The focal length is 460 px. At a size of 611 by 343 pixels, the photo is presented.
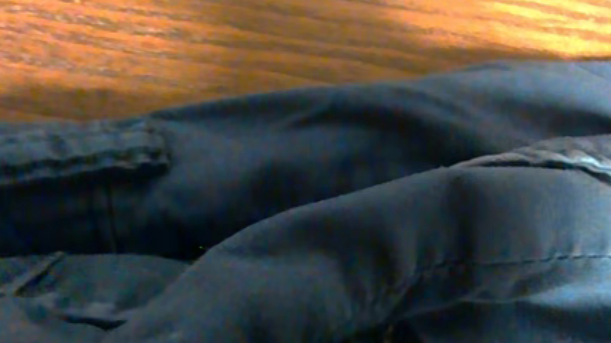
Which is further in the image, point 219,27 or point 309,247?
point 219,27

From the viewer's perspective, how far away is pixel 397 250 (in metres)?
0.11

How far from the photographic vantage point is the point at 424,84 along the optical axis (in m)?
0.13

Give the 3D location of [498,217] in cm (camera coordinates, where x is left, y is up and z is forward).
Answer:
(-4.9, -1.2, 11.3)

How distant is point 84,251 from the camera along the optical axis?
113mm

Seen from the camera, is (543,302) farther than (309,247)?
Yes

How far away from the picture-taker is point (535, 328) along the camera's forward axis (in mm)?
124

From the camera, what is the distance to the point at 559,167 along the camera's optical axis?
120mm

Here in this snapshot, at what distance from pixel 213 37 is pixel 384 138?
2.02 inches

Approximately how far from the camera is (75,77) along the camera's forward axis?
0.11 metres

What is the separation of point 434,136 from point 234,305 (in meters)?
0.07

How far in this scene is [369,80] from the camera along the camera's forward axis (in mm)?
126

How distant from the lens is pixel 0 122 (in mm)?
111

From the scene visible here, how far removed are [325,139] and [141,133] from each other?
0.04 meters

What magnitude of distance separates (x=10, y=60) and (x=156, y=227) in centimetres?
5.0

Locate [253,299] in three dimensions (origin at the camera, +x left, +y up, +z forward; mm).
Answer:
(10, -24, 89)

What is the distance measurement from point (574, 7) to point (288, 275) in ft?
0.42

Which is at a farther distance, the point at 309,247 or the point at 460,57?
the point at 460,57

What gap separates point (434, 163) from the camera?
12.4 centimetres

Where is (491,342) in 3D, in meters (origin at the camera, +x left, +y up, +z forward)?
(-0.052, -0.048, 0.123)
